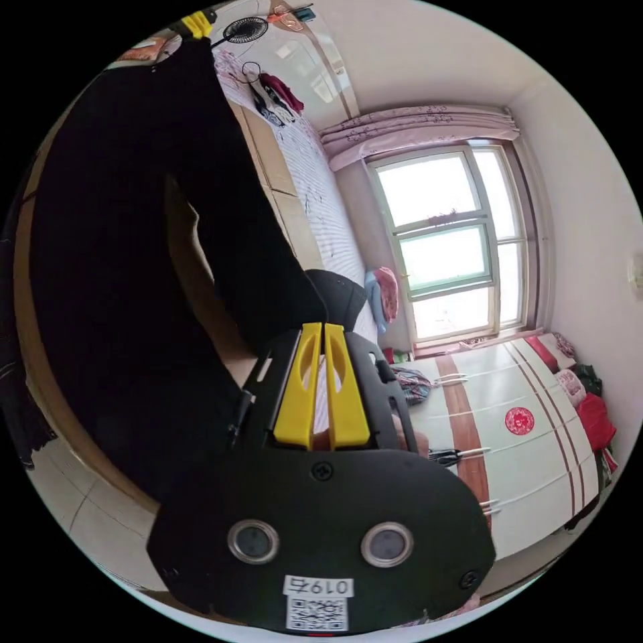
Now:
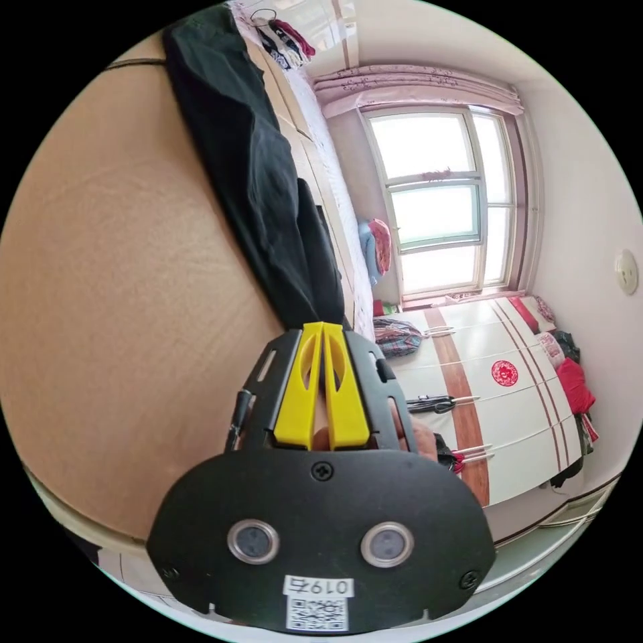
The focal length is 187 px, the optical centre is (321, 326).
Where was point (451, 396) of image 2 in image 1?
[457, 450]
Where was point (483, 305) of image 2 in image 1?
[498, 349]
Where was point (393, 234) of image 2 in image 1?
[402, 282]
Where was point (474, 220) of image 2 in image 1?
[485, 260]
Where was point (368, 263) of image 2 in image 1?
[374, 310]
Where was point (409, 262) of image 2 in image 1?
[421, 309]
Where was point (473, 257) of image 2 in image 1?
[487, 299]
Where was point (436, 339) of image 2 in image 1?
[446, 388]
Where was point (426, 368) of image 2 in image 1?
[433, 419]
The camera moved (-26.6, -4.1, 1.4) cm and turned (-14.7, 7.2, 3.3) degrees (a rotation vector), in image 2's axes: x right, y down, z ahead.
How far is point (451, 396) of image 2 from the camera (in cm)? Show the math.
Match in image 1: (457, 450)
Lens distortion: too large to triangulate
Depth by eye: about 192.5 cm
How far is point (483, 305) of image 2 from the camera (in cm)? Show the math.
Match in image 1: (498, 349)
Lens distortion: too large to triangulate
Depth by eye: about 283.0 cm
